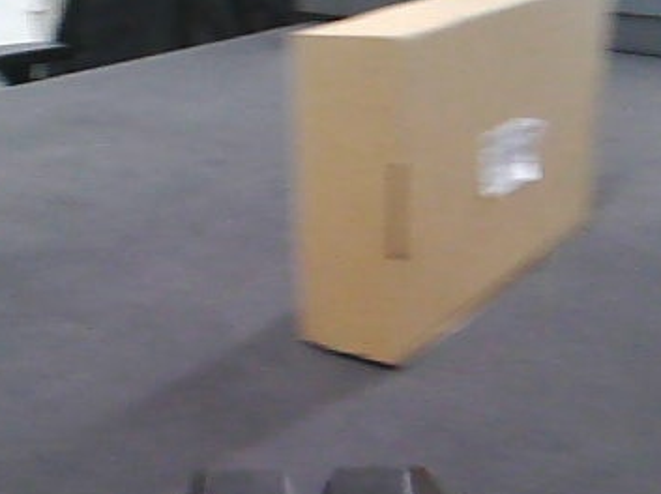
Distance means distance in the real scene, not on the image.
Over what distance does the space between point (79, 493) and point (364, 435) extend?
11.4cm

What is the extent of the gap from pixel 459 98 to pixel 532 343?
0.12 metres

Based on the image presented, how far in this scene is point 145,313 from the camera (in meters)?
0.48

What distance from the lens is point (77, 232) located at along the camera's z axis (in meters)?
0.59

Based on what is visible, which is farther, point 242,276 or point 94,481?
point 242,276

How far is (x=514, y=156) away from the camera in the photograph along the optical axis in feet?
1.53

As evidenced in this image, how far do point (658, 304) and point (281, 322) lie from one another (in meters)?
0.19

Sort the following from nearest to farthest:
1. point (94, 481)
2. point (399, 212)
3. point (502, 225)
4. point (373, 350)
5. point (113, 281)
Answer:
1. point (94, 481)
2. point (399, 212)
3. point (373, 350)
4. point (502, 225)
5. point (113, 281)

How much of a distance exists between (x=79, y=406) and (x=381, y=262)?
5.74 inches

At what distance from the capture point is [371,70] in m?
0.36

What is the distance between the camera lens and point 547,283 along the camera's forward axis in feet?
1.66

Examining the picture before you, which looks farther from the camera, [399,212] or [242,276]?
[242,276]

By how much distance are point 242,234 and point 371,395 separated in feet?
0.65

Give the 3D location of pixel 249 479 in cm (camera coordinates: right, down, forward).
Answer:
(-1.0, 2.8, 11.1)

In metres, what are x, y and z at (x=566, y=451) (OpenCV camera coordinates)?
(0.093, 0.081, 0.368)

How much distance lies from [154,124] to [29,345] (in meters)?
0.39

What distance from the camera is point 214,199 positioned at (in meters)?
0.64

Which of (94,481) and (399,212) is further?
(399,212)

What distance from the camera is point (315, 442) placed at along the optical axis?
37.5 cm

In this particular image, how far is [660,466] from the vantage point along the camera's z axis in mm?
358

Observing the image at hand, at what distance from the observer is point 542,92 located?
47.5 centimetres

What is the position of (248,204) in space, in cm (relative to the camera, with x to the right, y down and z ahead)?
(-5.4, -2.8, 62.3)

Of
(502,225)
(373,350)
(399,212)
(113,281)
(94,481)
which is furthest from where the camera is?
(113,281)
